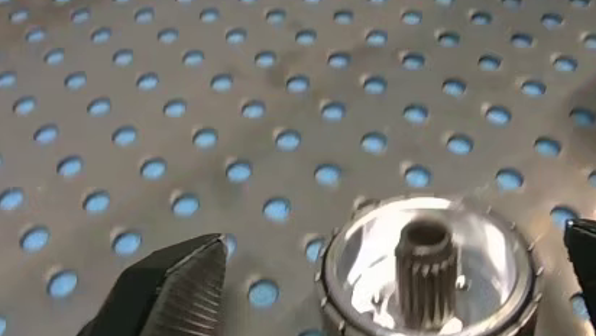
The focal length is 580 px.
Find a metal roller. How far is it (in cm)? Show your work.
Location: (428, 317)
Endpoints: (324, 318), (534, 318)
Apparent size = 534 - 324 = 210 px
Physical size ≈ 3.3 cm
Distance = focal length * physical size / apparent size = 580 * 3.3 / 210 = 9.1 cm
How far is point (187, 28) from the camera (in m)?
0.175
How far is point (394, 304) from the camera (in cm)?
9.2
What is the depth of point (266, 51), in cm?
16.7
